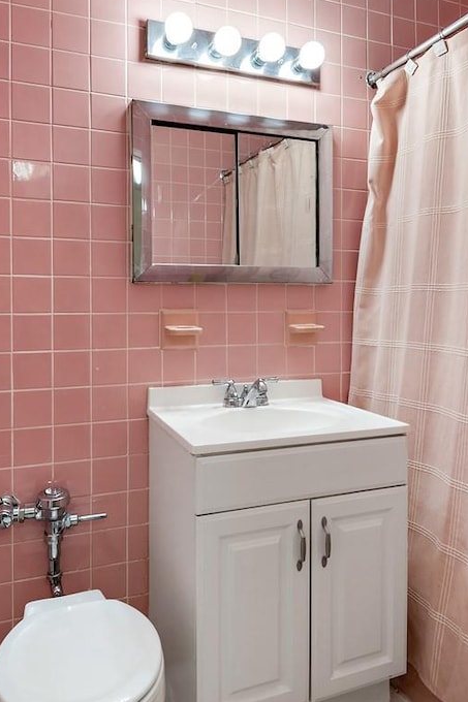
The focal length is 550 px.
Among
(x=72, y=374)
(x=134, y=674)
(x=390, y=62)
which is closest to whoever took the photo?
(x=134, y=674)

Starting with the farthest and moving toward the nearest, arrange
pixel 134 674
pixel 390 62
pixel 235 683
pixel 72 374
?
1. pixel 390 62
2. pixel 72 374
3. pixel 235 683
4. pixel 134 674

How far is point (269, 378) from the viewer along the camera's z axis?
6.17 ft

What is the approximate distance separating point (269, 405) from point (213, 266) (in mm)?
496

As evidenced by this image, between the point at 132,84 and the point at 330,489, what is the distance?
52.4 inches

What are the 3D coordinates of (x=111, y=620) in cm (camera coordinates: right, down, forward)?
(-30, 64, 134)

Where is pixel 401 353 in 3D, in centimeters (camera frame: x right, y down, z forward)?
(53, 1, 176)

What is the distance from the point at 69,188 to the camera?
1600mm

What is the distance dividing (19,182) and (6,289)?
1.03 feet

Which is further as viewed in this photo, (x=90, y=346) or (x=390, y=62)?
(x=390, y=62)

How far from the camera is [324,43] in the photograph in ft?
6.24

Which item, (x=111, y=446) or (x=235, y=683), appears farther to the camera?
(x=111, y=446)

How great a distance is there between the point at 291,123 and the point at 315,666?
1.63 metres

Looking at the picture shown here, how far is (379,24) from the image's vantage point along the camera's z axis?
6.46 ft

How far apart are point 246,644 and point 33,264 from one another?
1.17 m

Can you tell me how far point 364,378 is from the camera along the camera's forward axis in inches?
76.5

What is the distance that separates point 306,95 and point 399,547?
1487 millimetres

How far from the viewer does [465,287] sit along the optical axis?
4.97 feet

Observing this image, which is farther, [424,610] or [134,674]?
[424,610]

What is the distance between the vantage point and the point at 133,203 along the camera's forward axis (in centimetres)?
164

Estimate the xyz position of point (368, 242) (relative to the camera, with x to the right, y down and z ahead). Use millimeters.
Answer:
(465, -380, 1894)

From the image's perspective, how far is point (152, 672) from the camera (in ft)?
3.81

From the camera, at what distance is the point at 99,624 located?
4.37ft
